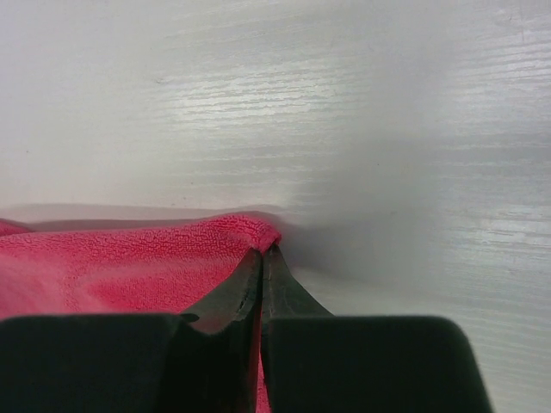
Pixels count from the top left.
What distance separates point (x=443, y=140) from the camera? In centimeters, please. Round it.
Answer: 11 cm
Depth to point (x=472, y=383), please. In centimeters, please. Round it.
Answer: 3 cm
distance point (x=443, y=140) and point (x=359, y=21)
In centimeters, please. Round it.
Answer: 5 cm
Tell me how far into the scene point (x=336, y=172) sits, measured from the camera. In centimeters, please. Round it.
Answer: 13 cm
